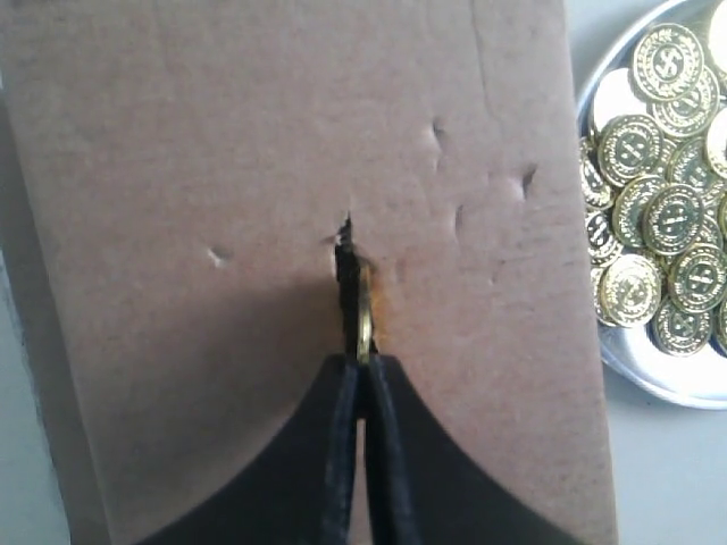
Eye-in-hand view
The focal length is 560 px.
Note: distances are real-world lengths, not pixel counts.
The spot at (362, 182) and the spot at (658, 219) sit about 18.8 cm from each other.
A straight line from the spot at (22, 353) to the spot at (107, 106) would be 14.8 cm long.
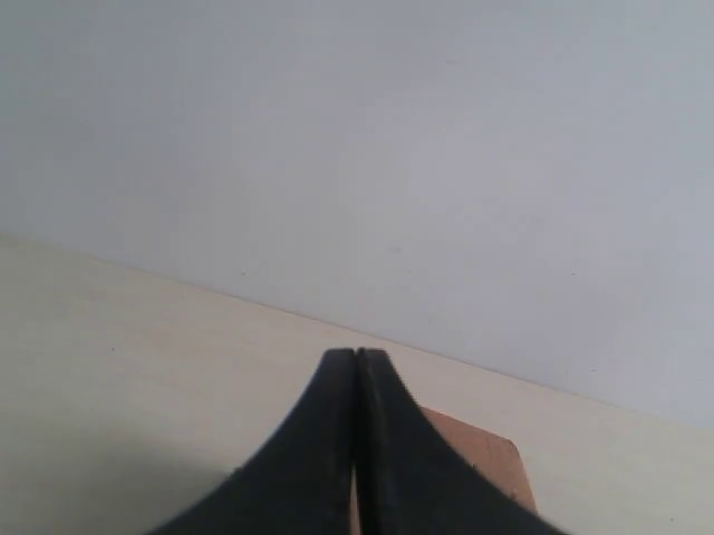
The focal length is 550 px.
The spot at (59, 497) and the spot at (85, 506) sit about 1.7 cm from each other.
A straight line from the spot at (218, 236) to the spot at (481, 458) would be 41.3 cm long.
